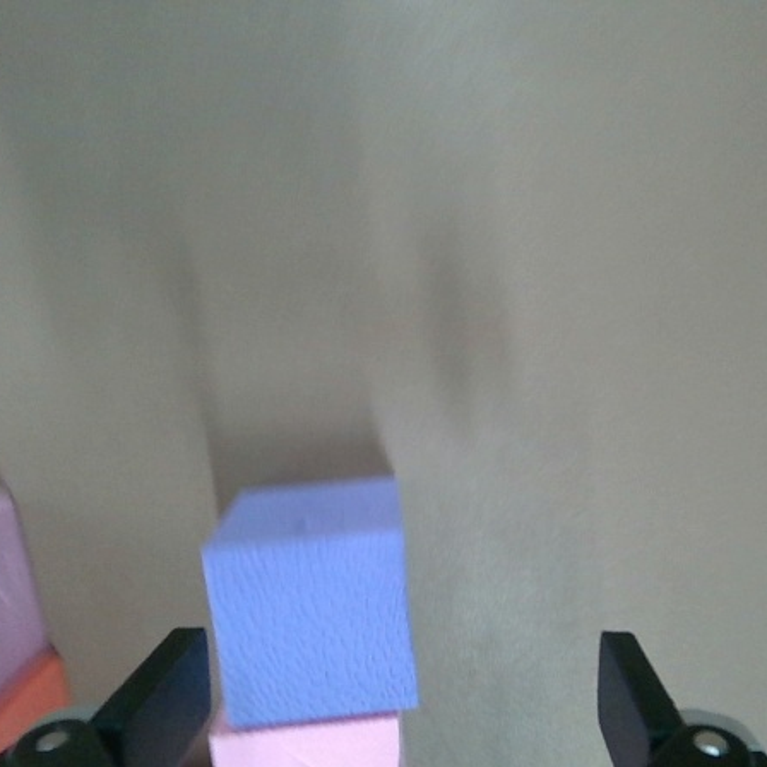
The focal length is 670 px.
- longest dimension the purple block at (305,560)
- Roughly 3.1 in
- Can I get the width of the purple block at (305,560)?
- Roughly 2.2 in
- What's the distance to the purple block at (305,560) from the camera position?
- Roughly 7.6 in
